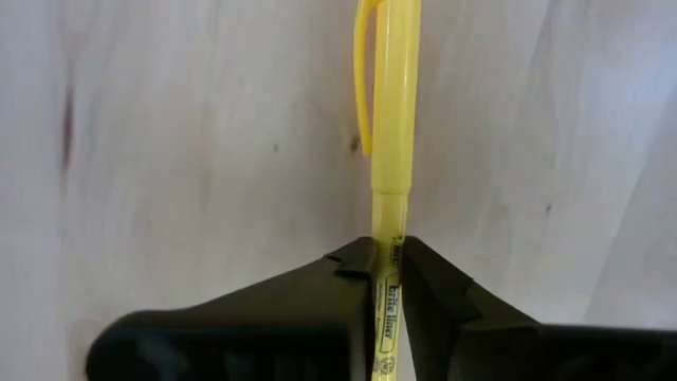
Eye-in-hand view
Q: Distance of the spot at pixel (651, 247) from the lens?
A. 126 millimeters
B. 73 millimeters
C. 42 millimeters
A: A
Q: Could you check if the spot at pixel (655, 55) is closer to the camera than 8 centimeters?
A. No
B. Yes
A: A
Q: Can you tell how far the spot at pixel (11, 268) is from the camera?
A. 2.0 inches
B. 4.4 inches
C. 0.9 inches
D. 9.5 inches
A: B
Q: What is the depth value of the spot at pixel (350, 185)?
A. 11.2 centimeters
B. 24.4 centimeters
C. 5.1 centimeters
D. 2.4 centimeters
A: A
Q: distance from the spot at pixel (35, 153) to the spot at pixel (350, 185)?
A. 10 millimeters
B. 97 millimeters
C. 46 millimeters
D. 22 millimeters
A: B
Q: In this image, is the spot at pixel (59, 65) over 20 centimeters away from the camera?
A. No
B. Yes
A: A
